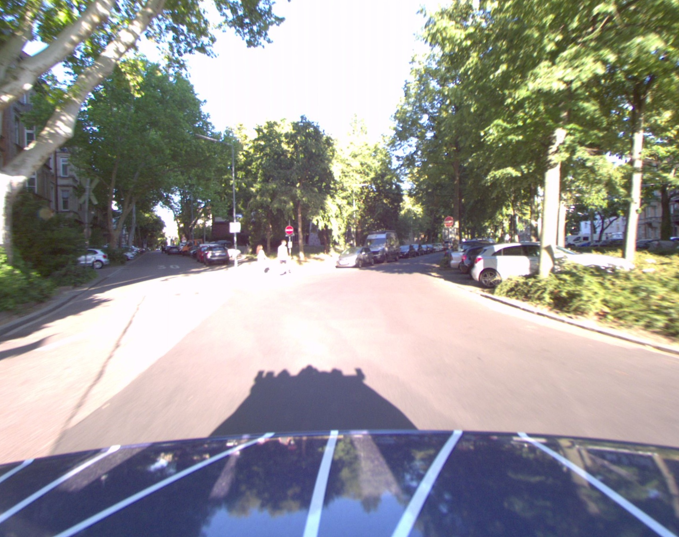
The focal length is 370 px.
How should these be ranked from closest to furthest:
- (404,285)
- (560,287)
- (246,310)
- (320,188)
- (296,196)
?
(560,287), (246,310), (404,285), (296,196), (320,188)

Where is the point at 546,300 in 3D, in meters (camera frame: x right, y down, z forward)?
(4.52, 0.67, 8.06)

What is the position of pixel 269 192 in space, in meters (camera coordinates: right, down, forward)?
(-4.99, -5.44, 25.73)

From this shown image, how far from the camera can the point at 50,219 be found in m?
16.4

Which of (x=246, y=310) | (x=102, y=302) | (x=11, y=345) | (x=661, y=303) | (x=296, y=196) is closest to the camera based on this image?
(x=661, y=303)

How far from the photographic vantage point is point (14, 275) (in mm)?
8800

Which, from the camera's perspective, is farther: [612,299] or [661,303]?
[612,299]

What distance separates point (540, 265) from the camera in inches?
349

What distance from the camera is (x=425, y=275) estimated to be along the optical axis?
17.2m

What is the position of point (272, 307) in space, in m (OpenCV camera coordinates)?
(-1.75, 0.98, 9.58)

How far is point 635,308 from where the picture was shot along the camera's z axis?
6360 millimetres

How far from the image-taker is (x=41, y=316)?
28.6 feet

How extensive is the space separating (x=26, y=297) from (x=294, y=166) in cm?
2102

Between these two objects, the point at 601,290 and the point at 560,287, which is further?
the point at 560,287

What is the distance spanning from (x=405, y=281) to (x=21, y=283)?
38.8 ft

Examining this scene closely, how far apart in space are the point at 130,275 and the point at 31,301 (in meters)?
12.7

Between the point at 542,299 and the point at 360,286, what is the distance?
6.00 metres

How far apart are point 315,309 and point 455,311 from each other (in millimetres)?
3320

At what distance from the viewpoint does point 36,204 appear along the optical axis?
41.6 ft

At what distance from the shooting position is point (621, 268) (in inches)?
326

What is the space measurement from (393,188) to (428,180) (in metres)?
5.88

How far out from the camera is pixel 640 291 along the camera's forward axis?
6.87 metres

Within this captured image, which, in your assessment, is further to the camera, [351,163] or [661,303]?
[351,163]
